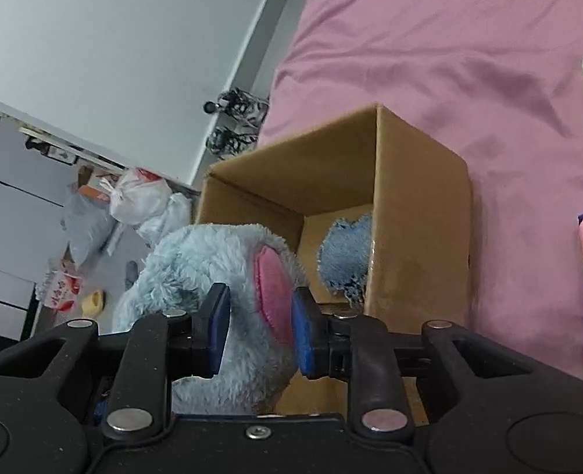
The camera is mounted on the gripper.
[request] Tell me how far into the scene the spot at (483, 63) sits, measured from the camera. In cm, please. Answer in JSON.
[reply] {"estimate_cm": 23}
[request] Of the spot at (26, 238) and the spot at (129, 65), which one is farther from the camera? Answer in JSON.
[reply] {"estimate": "spot at (26, 238)"}
[request] Estimate how far from the lens the spot at (236, 314) is. In cm, please. Answer in JSON.
[reply] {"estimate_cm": 14}
